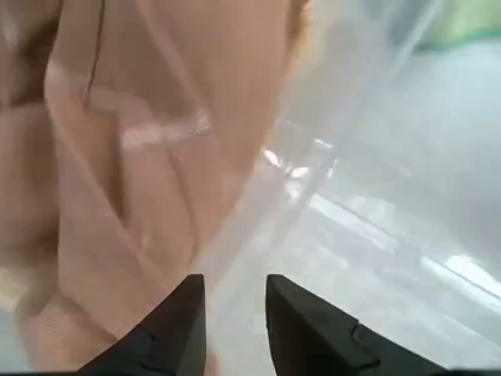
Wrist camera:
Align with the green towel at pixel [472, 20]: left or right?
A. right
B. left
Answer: A
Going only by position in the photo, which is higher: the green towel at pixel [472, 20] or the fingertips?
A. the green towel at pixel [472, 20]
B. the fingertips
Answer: A
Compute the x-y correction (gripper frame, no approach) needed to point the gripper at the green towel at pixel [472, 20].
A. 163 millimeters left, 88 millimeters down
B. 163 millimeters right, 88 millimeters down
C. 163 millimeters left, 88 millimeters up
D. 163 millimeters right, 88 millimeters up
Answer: D
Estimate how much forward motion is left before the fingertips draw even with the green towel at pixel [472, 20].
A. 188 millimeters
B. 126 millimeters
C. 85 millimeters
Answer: A
